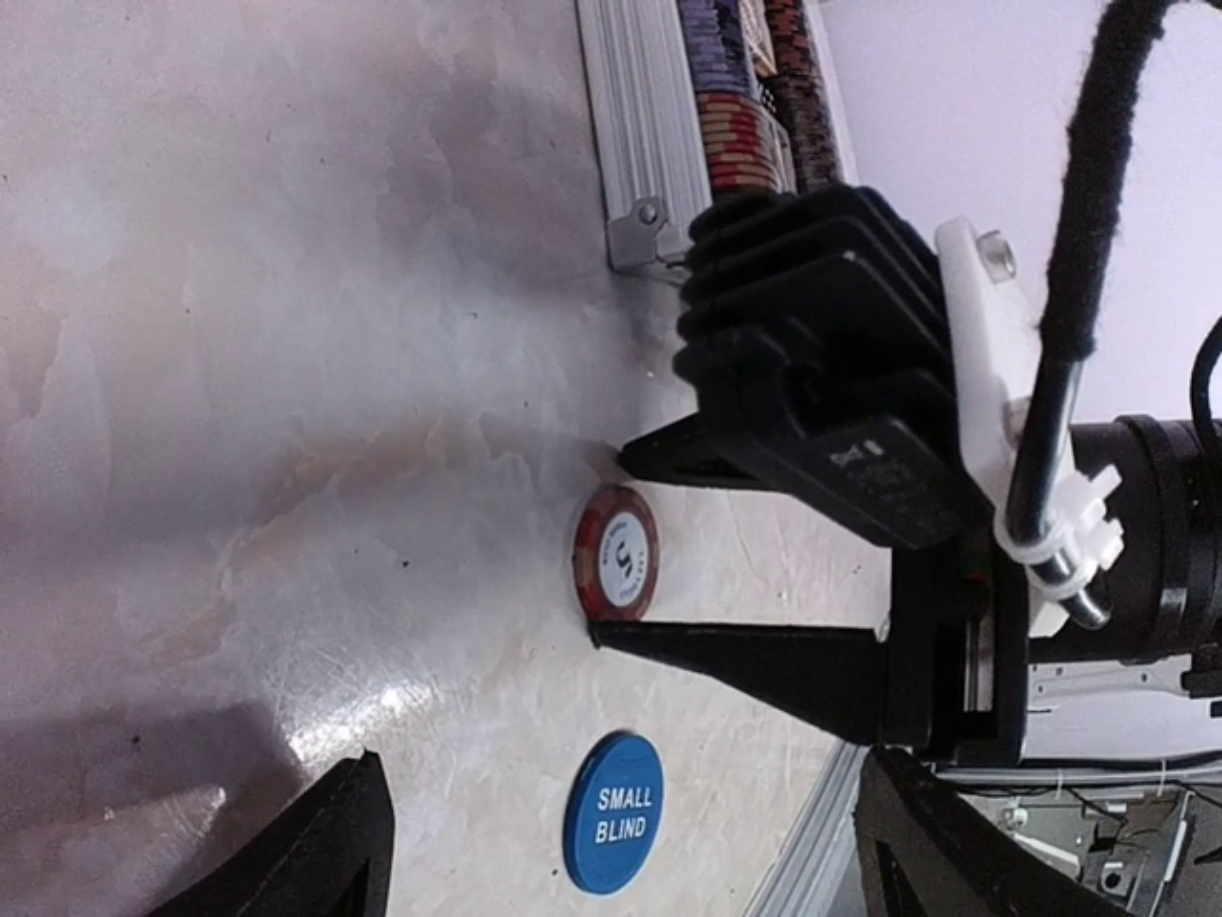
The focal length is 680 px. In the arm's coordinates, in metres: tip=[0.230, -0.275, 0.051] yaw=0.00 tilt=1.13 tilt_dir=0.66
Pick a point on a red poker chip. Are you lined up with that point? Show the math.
Red poker chip: pixel (617, 558)
Spot straight below the gripper: (412, 744)
Gap right in the image ≈ 0.072 m
Gap up in the image ≈ 0.035 m
Image right, in the arm's axes = (cos(yaw), sin(yaw)) = (cos(0.00), sin(0.00)) = (1.000, 0.000)
Image up, in the arm's axes = (-sin(yaw), cos(yaw)) = (0.000, 1.000)
Move = gap right × image right + gap up × image up = 0.072 × (1.000, 0.000) + 0.035 × (0.000, 1.000) = (0.072, 0.035) m
Goal = tip + move = (0.230, -0.275) + (0.072, 0.035) = (0.302, -0.240) m
Distance to move = √(0.072² + 0.035²) = 0.080 m
Lined up (within 0.02 m)? 0.080 ≥ 0.02, so no
